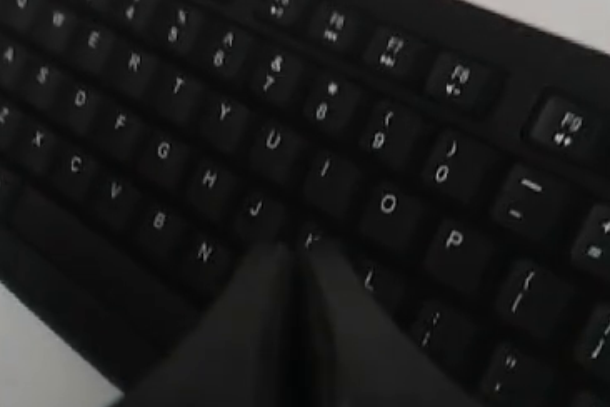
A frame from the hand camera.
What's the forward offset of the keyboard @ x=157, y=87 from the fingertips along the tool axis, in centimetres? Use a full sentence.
Along where the gripper points, the separation between its tips and the keyboard @ x=157, y=87 is 13.6 cm.
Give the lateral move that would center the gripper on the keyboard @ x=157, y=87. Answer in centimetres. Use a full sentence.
Laterally, the keyboard @ x=157, y=87 lies away from the gripper tips by 3.9 cm left.
